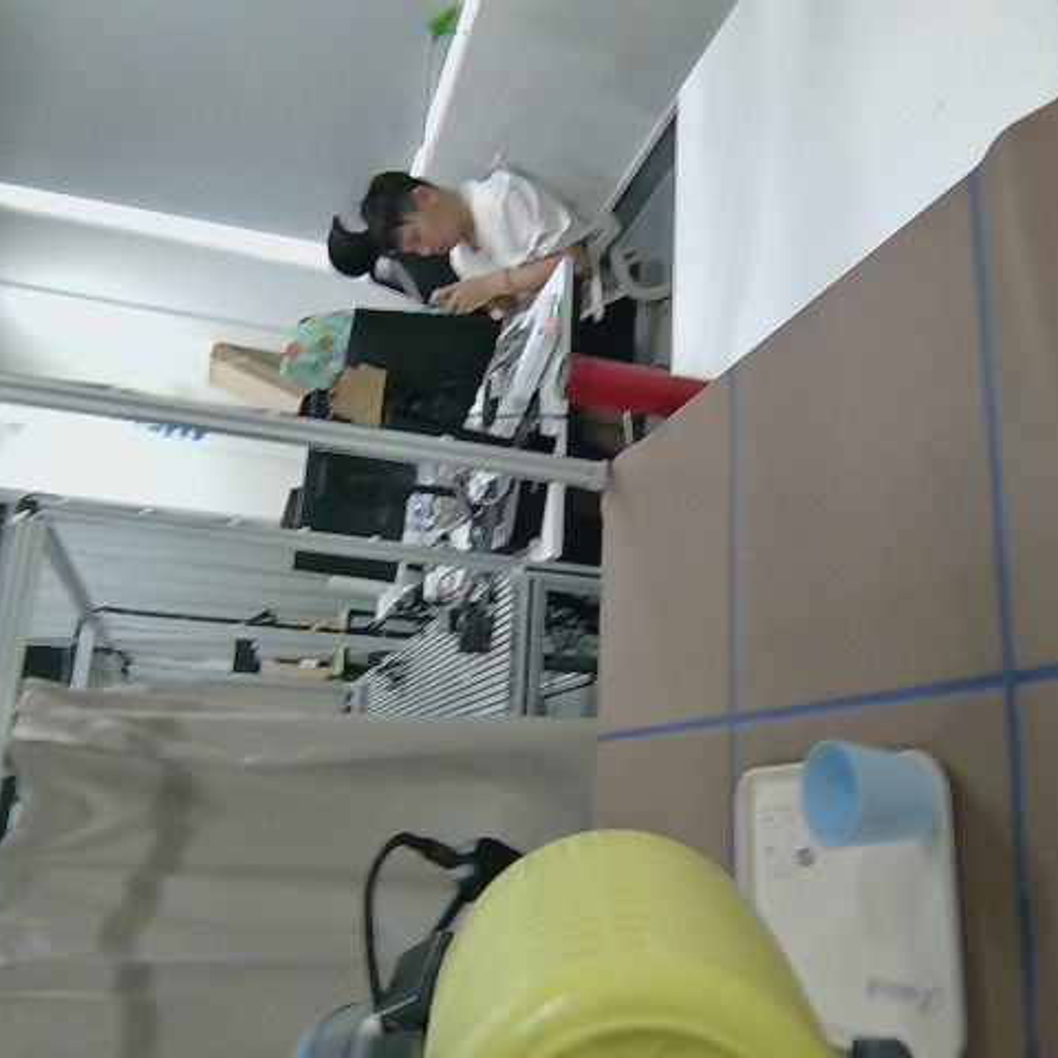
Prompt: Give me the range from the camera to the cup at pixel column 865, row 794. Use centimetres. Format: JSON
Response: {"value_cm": 71.0}

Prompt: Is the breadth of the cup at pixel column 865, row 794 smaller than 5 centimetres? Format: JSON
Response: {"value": false}

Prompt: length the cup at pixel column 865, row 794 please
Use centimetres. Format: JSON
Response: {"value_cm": 10.3}

